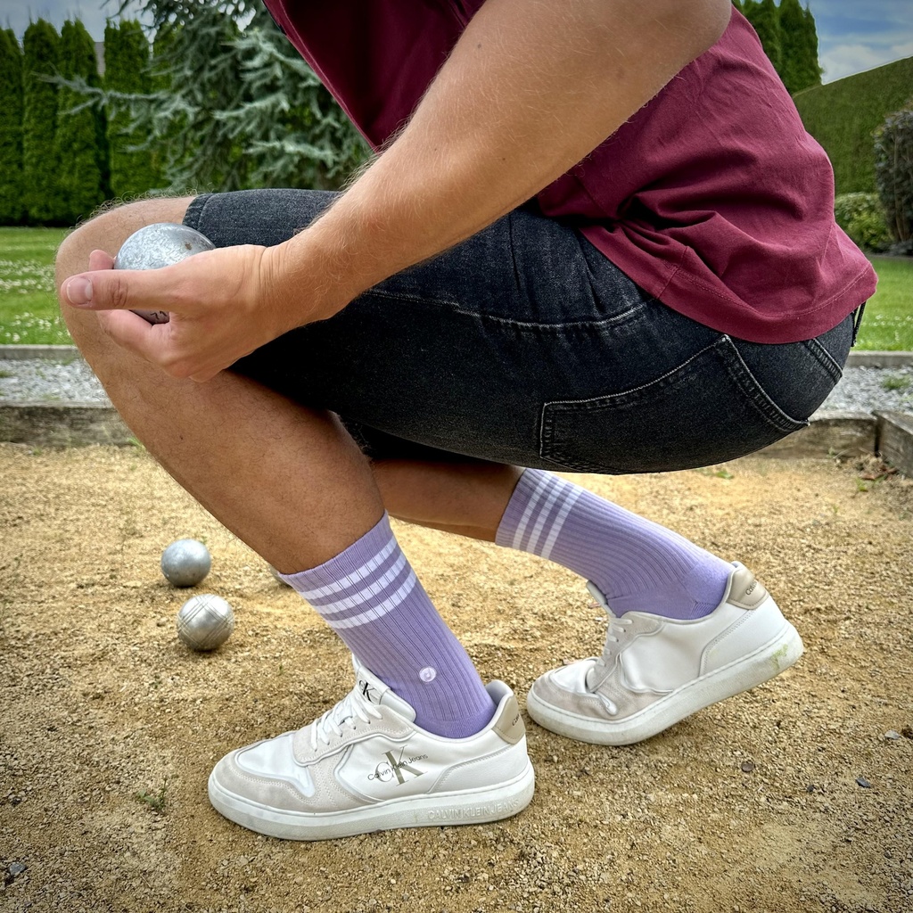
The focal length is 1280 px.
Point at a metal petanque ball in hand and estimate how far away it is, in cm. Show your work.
Pixel: (160, 253)
Edges: (134, 312), (186, 226)
Size in pixels = sqrt((186 - 134)^2 + (312 - 226)^2) = 100 px
Real size ≈ 7.6 cm
Distance = focal length * real size / size in pixels = 1280 * 7.6 / 100 = 97.3 cm
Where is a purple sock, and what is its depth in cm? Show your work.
Pixel: (612, 547)
Edges: (511, 500), (721, 599)
Size in pixels = sqrt((721 - 511)^2 + (599 - 500)^2) = 232 px
Real size ≈ 22.0 cm
Distance = focal length * real size / size in pixels = 1280 * 22.0 / 232 = 121.4 cm
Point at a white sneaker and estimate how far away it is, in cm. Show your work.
Pixel: (376, 769)
Edges: (209, 786), (527, 756)
Size in pixels = sqrt((527 - 209)^2 + (786 - 756)^2) = 319 px
Real size ≈ 27.5 cm
Distance = focal length * real size / size in pixels = 1280 * 27.5 / 319 = 110.3 cm
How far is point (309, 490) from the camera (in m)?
1.02
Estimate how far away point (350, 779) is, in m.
1.10
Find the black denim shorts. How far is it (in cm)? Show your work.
Pixel: (528, 354)
Edges: (190, 222), (810, 409)
Size in pixels = sqrt((810 - 190)^2 + (409 - 222)^2) = 648 px
Real size ≈ 49.6 cm
Distance = focal length * real size / size in pixels = 1280 * 49.6 / 648 = 98.0 cm
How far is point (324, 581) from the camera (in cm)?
103.7
